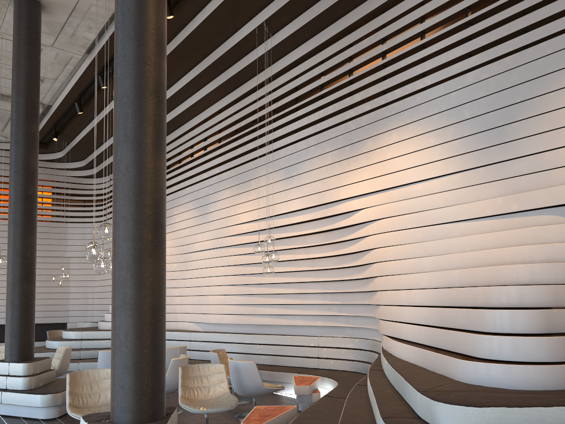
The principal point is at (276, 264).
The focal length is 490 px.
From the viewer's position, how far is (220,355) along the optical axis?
25.0 ft

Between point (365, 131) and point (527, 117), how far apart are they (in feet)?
6.91

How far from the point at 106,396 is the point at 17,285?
247 centimetres

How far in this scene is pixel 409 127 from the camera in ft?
19.0

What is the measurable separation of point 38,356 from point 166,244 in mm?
3456

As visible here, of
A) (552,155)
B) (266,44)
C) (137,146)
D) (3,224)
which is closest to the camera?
(137,146)

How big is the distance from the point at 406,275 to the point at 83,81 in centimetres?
786

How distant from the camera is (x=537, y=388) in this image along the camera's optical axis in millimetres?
3210

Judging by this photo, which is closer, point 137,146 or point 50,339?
point 137,146

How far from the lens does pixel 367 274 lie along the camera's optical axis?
21.4ft

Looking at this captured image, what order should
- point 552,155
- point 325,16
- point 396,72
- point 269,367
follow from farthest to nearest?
point 269,367 → point 325,16 → point 396,72 → point 552,155

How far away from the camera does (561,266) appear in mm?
3901

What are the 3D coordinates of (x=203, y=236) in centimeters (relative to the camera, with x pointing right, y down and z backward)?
(-147, -56, -972)

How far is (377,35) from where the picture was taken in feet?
20.7

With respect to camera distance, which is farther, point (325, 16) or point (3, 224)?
point (3, 224)

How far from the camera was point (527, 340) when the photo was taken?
333cm

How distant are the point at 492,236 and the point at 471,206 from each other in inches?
18.5

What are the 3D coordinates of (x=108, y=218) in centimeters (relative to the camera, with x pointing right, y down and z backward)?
(-497, -137, -1435)

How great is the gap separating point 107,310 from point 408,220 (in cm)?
1138

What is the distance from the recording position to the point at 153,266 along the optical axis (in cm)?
338

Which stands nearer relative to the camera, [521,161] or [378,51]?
[521,161]

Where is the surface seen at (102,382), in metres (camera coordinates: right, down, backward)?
(-1.99, 1.35, -5.56)

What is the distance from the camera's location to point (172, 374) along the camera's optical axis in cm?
650
